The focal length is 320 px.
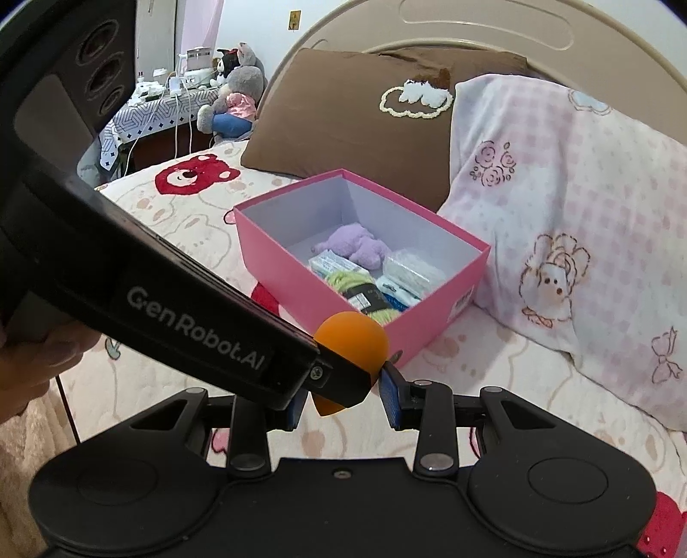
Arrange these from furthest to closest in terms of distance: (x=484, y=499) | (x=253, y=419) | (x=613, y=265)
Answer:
(x=613, y=265) > (x=253, y=419) > (x=484, y=499)

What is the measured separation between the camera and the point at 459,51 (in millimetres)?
375

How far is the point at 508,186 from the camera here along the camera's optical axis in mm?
330

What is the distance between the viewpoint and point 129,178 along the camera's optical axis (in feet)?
2.071

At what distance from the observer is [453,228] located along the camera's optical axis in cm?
33.7

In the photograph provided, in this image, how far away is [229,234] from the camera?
1.555 ft

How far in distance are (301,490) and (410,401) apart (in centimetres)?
5.5

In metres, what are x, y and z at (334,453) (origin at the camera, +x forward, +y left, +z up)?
(0.241, 0.006, -0.126)

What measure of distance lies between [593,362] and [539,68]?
413 millimetres

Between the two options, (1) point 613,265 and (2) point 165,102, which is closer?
(1) point 613,265

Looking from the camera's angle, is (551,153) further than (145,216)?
No

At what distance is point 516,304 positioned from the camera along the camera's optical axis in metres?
0.334

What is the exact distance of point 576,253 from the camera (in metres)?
0.285

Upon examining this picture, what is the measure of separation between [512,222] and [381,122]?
0.280 meters

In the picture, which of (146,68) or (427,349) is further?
(146,68)

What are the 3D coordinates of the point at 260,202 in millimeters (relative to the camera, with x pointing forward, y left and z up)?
(393, 104, 124)

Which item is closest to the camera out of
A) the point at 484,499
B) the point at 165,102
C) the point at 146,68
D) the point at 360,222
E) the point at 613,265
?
the point at 484,499

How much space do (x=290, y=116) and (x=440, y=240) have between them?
17.39 inches

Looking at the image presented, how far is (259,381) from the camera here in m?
0.065

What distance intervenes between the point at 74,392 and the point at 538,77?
28.48 inches

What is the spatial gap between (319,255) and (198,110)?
1013 millimetres

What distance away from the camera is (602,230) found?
0.262m

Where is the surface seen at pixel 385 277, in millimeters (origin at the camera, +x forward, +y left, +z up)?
(383, -52, 25)
